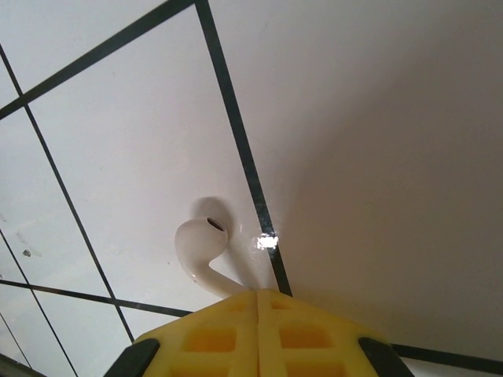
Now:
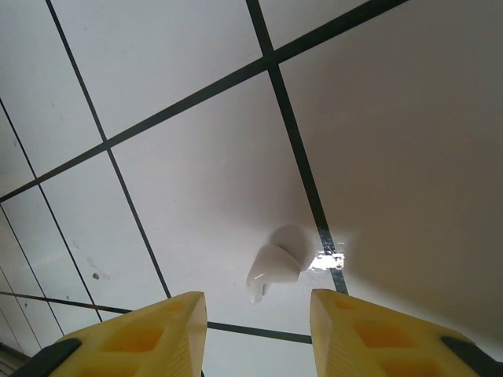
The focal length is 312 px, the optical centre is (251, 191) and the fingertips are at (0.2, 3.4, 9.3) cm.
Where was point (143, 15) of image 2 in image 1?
out of view
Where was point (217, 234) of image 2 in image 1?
[147, 207]
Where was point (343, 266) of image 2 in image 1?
[280, 245]
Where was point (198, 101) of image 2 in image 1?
[121, 45]
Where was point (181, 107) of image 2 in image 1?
[102, 52]
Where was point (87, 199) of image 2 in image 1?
[9, 165]
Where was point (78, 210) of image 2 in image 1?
[0, 178]
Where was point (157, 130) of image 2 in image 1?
[77, 81]
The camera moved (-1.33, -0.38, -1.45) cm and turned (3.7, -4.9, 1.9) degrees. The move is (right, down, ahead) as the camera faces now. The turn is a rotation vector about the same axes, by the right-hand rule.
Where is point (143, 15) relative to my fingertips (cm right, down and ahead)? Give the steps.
Same point in image 1: out of view, so can't triangulate
Depth ≈ 11.3 cm
Right of the camera ≈ -4.0 cm
Down from the camera ≈ -6.5 cm
From the fingertips = (right, down, depth) − fingertips = (-4.0, -6.5, 11.3) − (0.2, 3.4, 9.3) = (-4.2, -9.9, 2.0) cm
If I closed now, would that point be between the fingertips? no
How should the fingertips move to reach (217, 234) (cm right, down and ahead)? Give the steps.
Same point in image 1: (147, 207)
Lens distortion: small
Corrected for the turn = (147, 207) rotated by (-3.7, 4.9, -1.9) degrees = (176, 230)
Parallax in x = 176 − 217 = -41 px
Pixels from centre = 176 − 251 = -75 px
Depth = (focal length × move right − pixels from centre × move ahead) ÷ parallax = (312 × (-1.33) − (-75) × (-1.45)) ÷ (-41) = (-414.96 − 108.75) ÷ (-41) = -523.71 ÷ (-41) = 12.8 cm
Right of the camera = (x − centre x) × depth ÷ focal length = (217 − 251) × 12.8 ÷ 312 = -1.4 cm
Down from the camera = (y − centre y) × depth ÷ focal length = (234 − 191) × 12.8 ÷ 312 = 1.8 cm
From the fingertips = (right, down, depth) − fingertips = (-1.4, 1.8, 12.8) − (0.2, 3.4, 9.3) = (-1.6, -1.6, 3.5) cm
If I closed now, would that point be between the fingertips? no
